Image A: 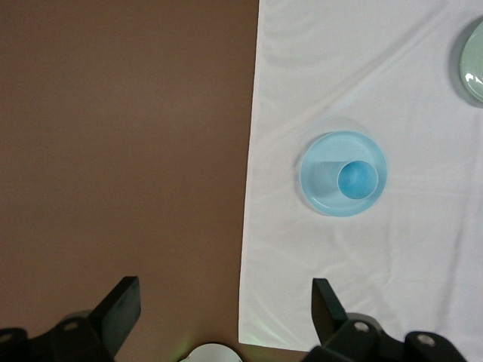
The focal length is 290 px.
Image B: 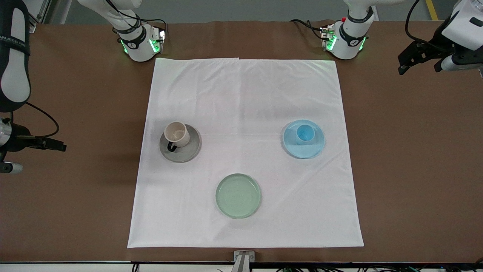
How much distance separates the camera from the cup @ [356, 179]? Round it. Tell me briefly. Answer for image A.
It's roughly 24 inches from the lens.
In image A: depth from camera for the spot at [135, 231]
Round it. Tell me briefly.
The camera is 26 inches from the spot at [135, 231].
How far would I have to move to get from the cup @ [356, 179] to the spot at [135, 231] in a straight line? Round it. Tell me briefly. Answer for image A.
Estimated: 20 inches.
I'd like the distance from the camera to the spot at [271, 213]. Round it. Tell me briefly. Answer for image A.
I'd estimate 26 inches.
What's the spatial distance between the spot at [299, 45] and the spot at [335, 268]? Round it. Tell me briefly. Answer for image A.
Looks like 19 inches.
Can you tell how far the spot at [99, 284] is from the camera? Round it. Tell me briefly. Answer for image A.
Approximately 27 inches.
